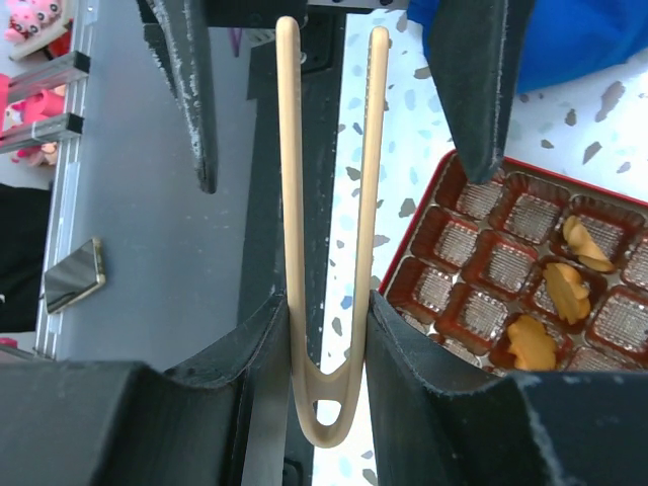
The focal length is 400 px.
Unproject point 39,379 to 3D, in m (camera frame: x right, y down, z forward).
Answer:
(-0.025, 0.011, 0.033)

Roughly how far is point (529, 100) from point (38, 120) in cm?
80.6

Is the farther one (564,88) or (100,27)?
(100,27)

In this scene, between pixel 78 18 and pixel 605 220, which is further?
pixel 78 18

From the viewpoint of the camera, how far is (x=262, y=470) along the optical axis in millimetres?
69

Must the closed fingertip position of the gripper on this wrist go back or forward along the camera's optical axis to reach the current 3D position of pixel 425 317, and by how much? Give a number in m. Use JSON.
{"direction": "forward", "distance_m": 0.182}

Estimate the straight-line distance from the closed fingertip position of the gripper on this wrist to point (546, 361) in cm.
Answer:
19.6

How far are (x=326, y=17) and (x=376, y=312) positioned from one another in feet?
1.331

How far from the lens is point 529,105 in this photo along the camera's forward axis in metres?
0.321

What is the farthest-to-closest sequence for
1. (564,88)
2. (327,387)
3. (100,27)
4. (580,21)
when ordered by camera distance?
(100,27) → (564,88) → (580,21) → (327,387)

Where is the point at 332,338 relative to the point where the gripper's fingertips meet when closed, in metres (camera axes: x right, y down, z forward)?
(0.002, 0.071, 0.246)

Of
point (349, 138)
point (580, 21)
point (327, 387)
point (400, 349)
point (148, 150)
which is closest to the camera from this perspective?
point (400, 349)

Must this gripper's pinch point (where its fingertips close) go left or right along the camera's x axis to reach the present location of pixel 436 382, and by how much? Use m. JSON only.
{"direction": "right", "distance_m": 0.020}

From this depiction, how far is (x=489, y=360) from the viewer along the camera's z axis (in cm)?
27.4

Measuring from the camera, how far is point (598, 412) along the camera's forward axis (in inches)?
1.26

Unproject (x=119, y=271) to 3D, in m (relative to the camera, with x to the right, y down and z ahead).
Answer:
(-0.314, 0.033, 0.585)

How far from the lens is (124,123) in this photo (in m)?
0.619

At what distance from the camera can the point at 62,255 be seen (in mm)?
681

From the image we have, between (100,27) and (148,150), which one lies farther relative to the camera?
(100,27)

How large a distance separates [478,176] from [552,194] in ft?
0.637

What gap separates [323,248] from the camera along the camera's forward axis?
1.341 ft

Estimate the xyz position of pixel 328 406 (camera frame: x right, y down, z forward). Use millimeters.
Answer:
(-3, 154, 389)

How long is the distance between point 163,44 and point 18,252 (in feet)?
3.127

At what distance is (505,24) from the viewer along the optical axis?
0.361ft

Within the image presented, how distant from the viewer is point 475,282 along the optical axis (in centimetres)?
31.5

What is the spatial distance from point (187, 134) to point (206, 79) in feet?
1.550

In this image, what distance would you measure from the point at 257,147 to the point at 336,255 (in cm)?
16.8
